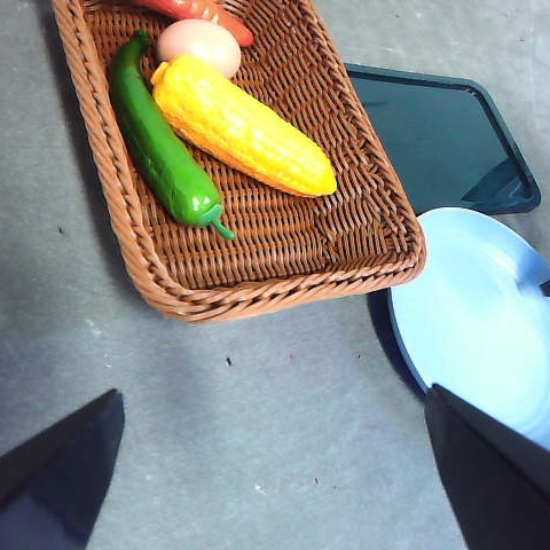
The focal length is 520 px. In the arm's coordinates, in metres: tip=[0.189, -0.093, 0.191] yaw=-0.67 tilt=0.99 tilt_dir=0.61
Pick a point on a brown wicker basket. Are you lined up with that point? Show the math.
Brown wicker basket: at (245, 300)
Spot straight below the gripper: (140, 513)
Offset right in the picture: about 0.028 m
Offset up in the picture: about 0.090 m
Picture right, in the arm's axes = (cos(yaw), sin(yaw)) = (cos(-0.67), sin(-0.67)) = (0.784, -0.621)
Picture up, in the arm's axes = (-sin(yaw), cos(yaw)) = (0.621, 0.784)
Move = offset right * picture right + offset up * picture up = 0.028 * (0.784, -0.621) + 0.090 * (0.621, 0.784) = (0.078, 0.053) m
Target = tip + move = (0.189, -0.093) + (0.078, 0.053) = (0.267, -0.040) m
Length of the move = sqrt(0.078^2 + 0.053^2) = 0.094 m
Lined up (within 0.02 m)? 0.094 >= 0.02, so no
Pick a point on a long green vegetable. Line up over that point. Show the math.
Long green vegetable: at (160, 139)
Spot straight below the gripper: (140, 513)
Offset right in the picture: about -0.025 m (measured in the arm's xy plane; from this camera angle, the point appears right of the landing spot)
Offset up in the picture: about 0.194 m
Picture right, in the arm's axes = (cos(yaw), sin(yaw)) = (cos(-0.67), sin(-0.67)) = (0.784, -0.621)
Picture up, in the arm's axes = (-sin(yaw), cos(yaw)) = (0.621, 0.784)
Move = offset right * picture right + offset up * picture up = -0.025 * (0.784, -0.621) + 0.194 * (0.621, 0.784) = (0.101, 0.168) m
Target = tip + move = (0.189, -0.093) + (0.101, 0.168) = (0.290, 0.075) m
Length of the move = sqrt(0.101^2 + 0.168^2) = 0.196 m
Already lined up (within 0.02 m)? 0.196 >= 0.02, so no
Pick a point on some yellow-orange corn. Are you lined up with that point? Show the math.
Yellow-orange corn: at (242, 126)
Spot straight below the gripper: (140, 513)
Offset right in the picture: about 0.021 m
Offset up in the picture: about 0.215 m
Picture right, in the arm's axes = (cos(yaw), sin(yaw)) = (cos(-0.67), sin(-0.67)) = (0.784, -0.621)
Picture up, in the arm's axes = (-sin(yaw), cos(yaw)) = (0.621, 0.784)
Move = offset right * picture right + offset up * picture up = 0.021 * (0.784, -0.621) + 0.215 * (0.621, 0.784) = (0.150, 0.156) m
Target = tip + move = (0.189, -0.093) + (0.150, 0.156) = (0.339, 0.063) m
Length of the move = sqrt(0.150^2 + 0.156^2) = 0.216 m
Lined up (within 0.02 m)? 0.216 >= 0.02, so no
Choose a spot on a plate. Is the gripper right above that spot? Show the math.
Plate: at (486, 322)
Spot straight below the gripper: (140, 513)
Offset right in the picture: about 0.256 m
Offset up in the picture: about 0.154 m
Picture right, in the arm's axes = (cos(yaw), sin(yaw)) = (cos(-0.67), sin(-0.67)) = (0.784, -0.621)
Picture up, in the arm's axes = (-sin(yaw), cos(yaw)) = (0.621, 0.784)
Move = offset right * picture right + offset up * picture up = 0.256 * (0.784, -0.621) + 0.154 * (0.621, 0.784) = (0.296, -0.038) m
Target = tip + move = (0.189, -0.093) + (0.296, -0.038) = (0.485, -0.131) m
Length of the move = sqrt(0.296^2 + (-0.038)^2) = 0.298 m
Lined up (within 0.02 m)? 0.298 >= 0.02, so no
